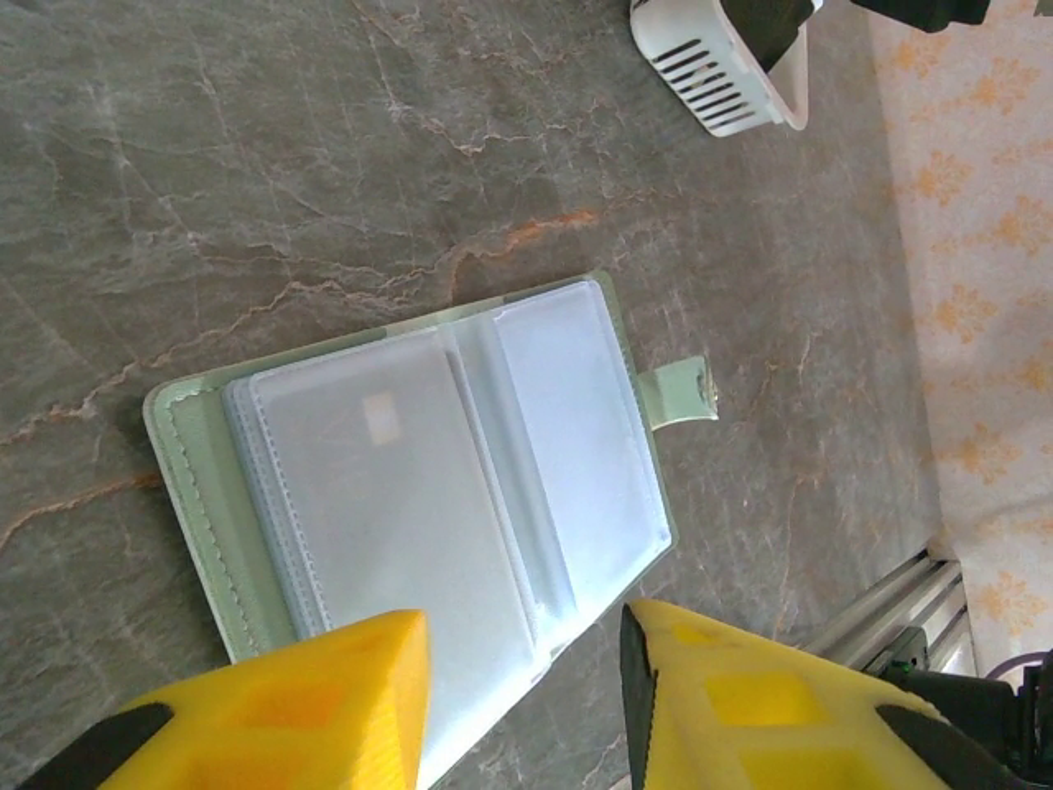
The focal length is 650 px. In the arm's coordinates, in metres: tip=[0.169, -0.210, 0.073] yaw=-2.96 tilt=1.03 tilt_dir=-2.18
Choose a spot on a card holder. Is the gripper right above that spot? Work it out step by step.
Card holder: at (443, 478)
Going straight down, the gripper lands at: (325, 610)
Gap right in the picture ≈ 0.029 m
Gap up in the picture ≈ 0.027 m
Picture right, in the arm's axes = (cos(yaw), sin(yaw)) = (cos(-2.96), sin(-2.96)) = (-0.984, -0.181)
Picture up, in the arm's axes = (-sin(yaw), cos(yaw)) = (0.181, -0.984)
Move = gap right × picture right + gap up × picture up = 0.029 × (-0.984, -0.181) + 0.027 × (0.181, -0.984) = (-0.024, -0.032) m
Target = tip + move = (0.169, -0.210) + (-0.024, -0.032) = (0.145, -0.242) m
Distance to move = √((-0.024)² + (-0.032)²) = 0.040 m
Lined up (within 0.02 m)? 0.040 ≥ 0.02, so no
